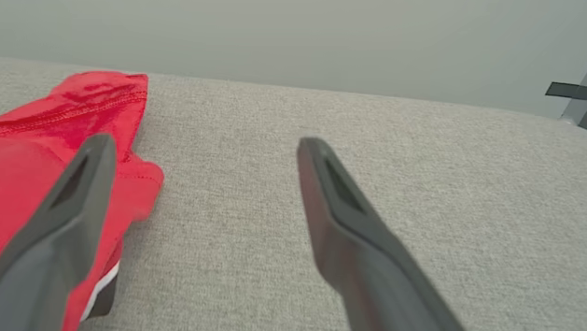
From the lens, the point at <210, 67> is about 61 centimetres away.
The depth of the point at <300, 105> is 37 centimetres.
The estimated depth of the point at <325, 22> from the camera is 58 centimetres.
Looking through the camera, the point at <169, 286> is about 21 centimetres away.
